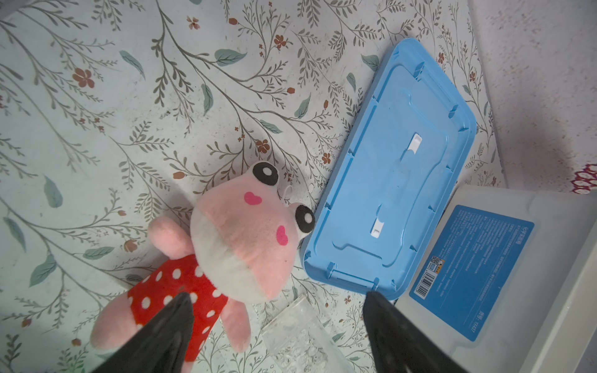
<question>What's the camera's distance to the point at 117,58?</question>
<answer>18 cm</answer>
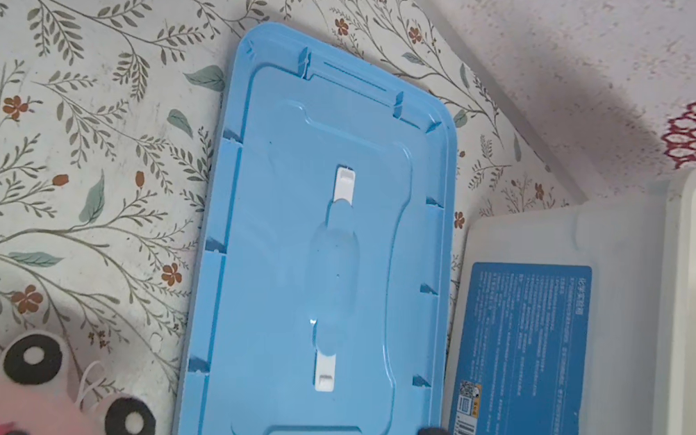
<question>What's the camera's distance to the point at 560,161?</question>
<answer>64 cm</answer>
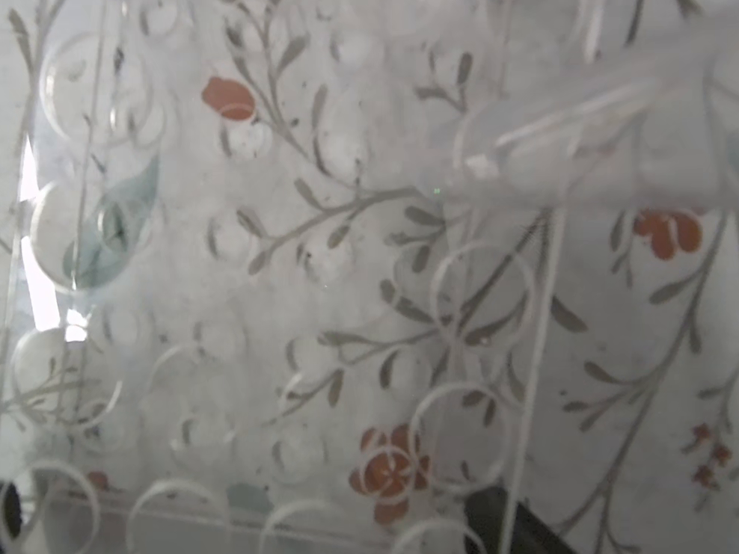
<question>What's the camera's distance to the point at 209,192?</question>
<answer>10 cm</answer>
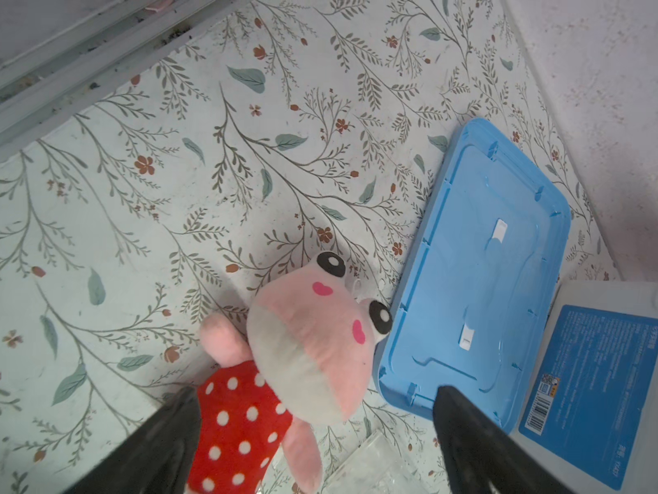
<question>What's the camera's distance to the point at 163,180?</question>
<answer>22 cm</answer>
